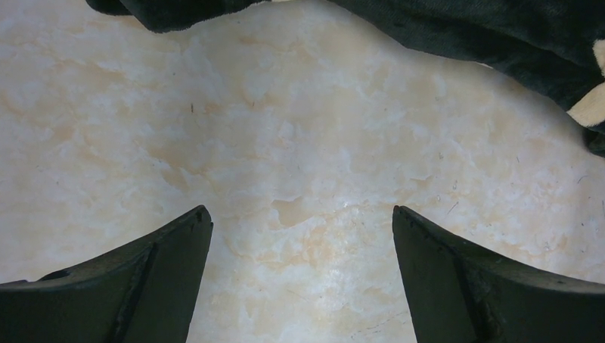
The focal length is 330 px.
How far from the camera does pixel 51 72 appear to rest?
271 mm

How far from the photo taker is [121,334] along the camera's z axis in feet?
0.25

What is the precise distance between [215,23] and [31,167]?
0.20 m

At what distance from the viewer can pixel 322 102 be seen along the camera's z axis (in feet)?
1.07

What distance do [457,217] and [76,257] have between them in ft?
1.25

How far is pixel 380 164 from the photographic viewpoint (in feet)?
1.13

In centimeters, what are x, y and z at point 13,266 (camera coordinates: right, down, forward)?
(-24.1, 7.9, 26.9)

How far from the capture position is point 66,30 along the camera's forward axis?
0.895 ft

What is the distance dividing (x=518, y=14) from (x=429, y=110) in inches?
4.99

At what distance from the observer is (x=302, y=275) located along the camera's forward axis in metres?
0.33

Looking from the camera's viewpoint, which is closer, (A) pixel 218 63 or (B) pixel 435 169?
(A) pixel 218 63

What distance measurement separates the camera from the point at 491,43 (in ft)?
0.89

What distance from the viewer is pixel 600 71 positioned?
284 mm

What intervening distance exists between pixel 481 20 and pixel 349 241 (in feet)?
0.74

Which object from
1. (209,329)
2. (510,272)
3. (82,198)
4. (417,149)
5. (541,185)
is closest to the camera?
(510,272)

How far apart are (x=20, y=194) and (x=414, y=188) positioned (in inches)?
14.45

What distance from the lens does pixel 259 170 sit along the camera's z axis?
314 millimetres

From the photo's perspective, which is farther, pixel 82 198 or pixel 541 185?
pixel 541 185

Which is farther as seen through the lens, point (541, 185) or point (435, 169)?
point (541, 185)

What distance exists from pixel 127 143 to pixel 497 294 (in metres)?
0.30

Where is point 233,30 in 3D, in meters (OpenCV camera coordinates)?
(-0.065, -0.132, 0.305)

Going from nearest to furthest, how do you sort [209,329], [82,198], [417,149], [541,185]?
[82,198]
[209,329]
[417,149]
[541,185]

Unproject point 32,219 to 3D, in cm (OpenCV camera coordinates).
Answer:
(-22.7, 4.1, 27.1)
